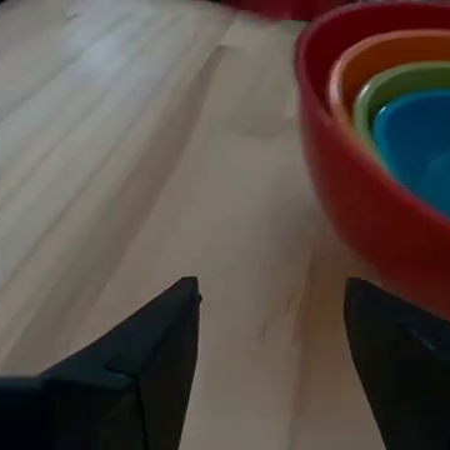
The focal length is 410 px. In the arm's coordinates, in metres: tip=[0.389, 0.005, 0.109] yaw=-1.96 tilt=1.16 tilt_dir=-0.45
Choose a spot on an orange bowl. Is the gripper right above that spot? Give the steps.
Orange bowl: pixel (386, 50)
Where the gripper would land: (236, 436)
Error right in the picture ≈ 0.081 m
Error up in the picture ≈ 0.200 m
Picture right, in the arm's axes = (cos(yaw), sin(yaw)) = (cos(-1.96), sin(-1.96)) = (-0.379, -0.925)
Picture up, in the arm's axes = (-sin(yaw), cos(yaw)) = (0.925, -0.379)
Move = error right × picture right + error up × picture up = 0.081 × (-0.379, -0.925) + 0.200 × (0.925, -0.379) = (0.154, -0.151) m
New position = tip + move = (0.389, 0.005) + (0.154, -0.151) = (0.543, -0.146) m
Distance to move = √(0.154² + (-0.151)²) = 0.216 m
Lined up (within 0.02 m)? 0.216 ≥ 0.02, so no
